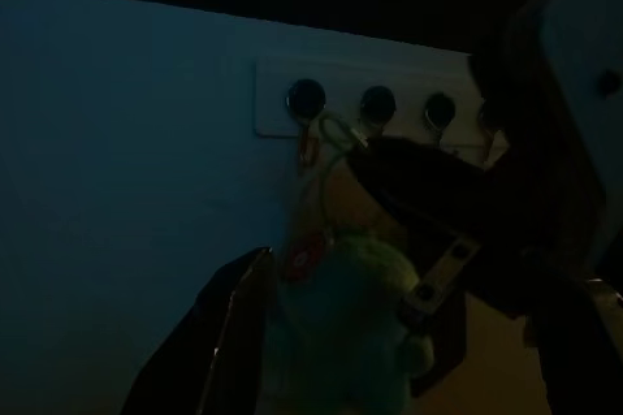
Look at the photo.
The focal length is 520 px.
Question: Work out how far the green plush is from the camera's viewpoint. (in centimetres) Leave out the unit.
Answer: 22.7

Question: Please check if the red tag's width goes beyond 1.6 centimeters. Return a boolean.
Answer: True

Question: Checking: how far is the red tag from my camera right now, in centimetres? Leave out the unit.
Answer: 23.8

